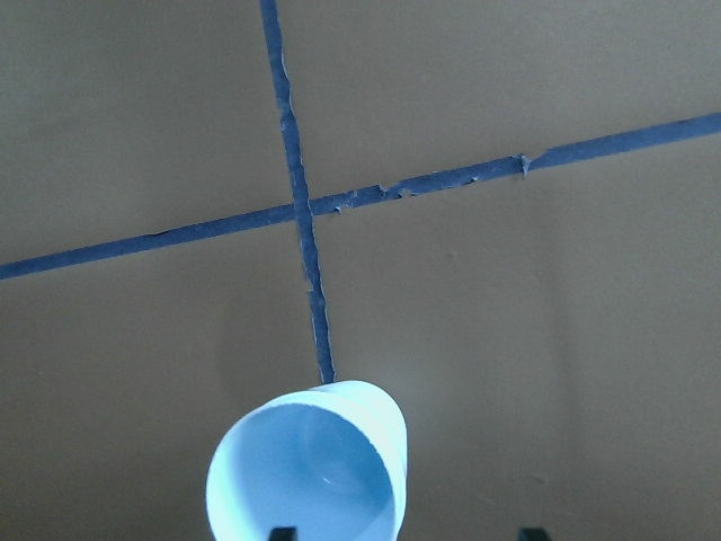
Q: How far is the surface at (221, 38) beyond the surface at (532, 207) as seen from the camera?
A: 1.7 inches
Q: How far is the surface at (71, 98) beyond the surface at (590, 522) as seen from the camera?
A: 3.0 inches
Q: In this image, is the surface at (78, 450) over 30 inches away from the camera?
A: No
Q: I'd like to know the distance between the surface at (172, 138) and the surface at (590, 522).
A: 12.6 inches
Q: depth of the surface at (168, 512)
A: 12.6 inches
Q: Range to the surface at (172, 138)?
A: 12.7 inches
